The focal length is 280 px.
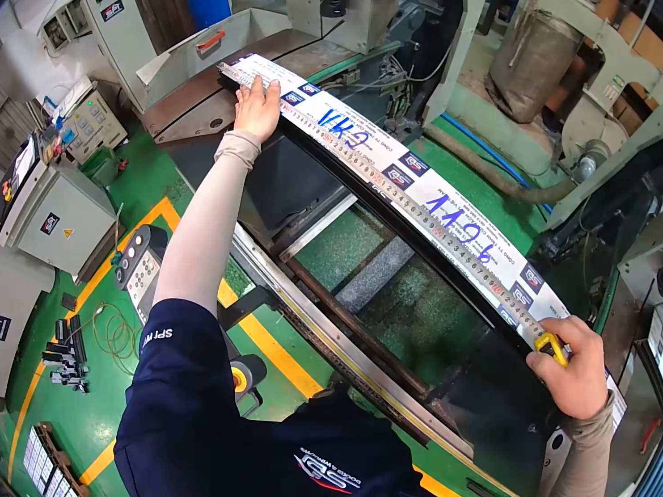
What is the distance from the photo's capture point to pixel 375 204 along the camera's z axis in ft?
1.220

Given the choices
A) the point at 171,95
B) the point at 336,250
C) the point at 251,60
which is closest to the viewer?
the point at 251,60

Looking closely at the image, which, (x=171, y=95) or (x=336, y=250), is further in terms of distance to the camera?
(x=336, y=250)

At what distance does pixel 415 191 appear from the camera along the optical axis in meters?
0.370

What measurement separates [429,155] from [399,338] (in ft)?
4.487

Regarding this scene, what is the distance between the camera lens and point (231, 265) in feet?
5.385

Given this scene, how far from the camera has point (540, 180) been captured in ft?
6.136

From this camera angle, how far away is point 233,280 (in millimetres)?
1616

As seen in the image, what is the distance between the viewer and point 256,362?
57.2 cm

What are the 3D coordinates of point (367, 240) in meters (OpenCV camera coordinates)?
(0.218, -0.050, 1.689)

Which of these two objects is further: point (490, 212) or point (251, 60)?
point (490, 212)

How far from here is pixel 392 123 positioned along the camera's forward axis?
1.123 meters

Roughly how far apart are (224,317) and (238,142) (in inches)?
23.96

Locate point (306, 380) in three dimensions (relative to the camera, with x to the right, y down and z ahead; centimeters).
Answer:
(-14.6, 73.2, 140.9)

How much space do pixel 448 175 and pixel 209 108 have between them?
1.796 m

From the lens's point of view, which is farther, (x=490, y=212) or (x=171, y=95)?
(x=490, y=212)

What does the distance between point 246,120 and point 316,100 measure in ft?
0.462

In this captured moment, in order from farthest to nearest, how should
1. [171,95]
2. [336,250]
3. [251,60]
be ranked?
[336,250], [171,95], [251,60]

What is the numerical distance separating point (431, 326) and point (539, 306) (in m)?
1.263

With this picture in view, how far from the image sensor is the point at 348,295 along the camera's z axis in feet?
4.566

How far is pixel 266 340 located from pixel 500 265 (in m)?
1.418

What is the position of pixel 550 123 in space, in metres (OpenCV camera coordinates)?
(1.957, -1.162, 1.707)

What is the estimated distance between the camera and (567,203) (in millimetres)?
1002
